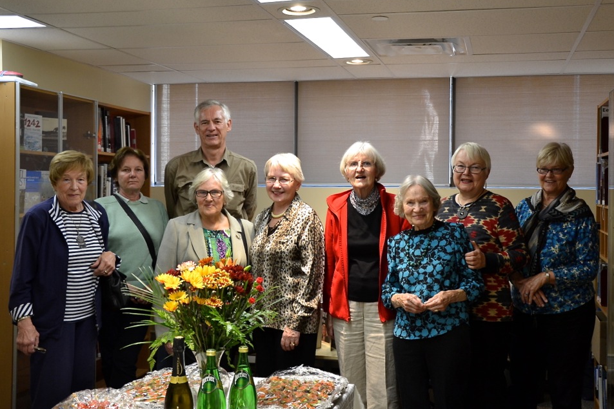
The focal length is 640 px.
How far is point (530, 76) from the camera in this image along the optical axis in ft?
18.9

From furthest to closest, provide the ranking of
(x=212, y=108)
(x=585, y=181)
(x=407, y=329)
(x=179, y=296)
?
(x=585, y=181), (x=212, y=108), (x=407, y=329), (x=179, y=296)

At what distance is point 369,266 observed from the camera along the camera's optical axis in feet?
10.6

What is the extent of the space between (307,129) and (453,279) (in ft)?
11.8

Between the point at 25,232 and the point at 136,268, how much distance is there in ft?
2.20

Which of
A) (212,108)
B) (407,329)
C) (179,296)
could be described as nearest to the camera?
(179,296)

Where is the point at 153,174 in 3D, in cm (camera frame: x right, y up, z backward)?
(-156, 31, -659)

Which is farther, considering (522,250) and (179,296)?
(522,250)

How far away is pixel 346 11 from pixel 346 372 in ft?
6.32

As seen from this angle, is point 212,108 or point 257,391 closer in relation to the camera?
point 257,391

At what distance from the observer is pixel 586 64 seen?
511 cm

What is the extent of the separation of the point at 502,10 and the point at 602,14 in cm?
58

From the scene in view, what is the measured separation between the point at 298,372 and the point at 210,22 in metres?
2.16

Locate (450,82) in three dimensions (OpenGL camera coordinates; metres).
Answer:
(1.32, 1.13, -5.94)

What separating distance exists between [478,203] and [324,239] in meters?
0.81

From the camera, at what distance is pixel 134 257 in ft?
11.4

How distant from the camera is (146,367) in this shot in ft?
16.4

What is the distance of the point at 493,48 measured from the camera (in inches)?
176

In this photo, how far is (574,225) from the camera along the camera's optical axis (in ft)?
10.1

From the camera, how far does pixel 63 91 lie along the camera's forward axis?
490 cm

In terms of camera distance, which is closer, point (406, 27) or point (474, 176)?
point (474, 176)

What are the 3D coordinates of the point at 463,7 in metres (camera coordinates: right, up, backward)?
(0.82, 1.04, -3.39)

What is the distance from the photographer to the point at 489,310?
3.05 meters
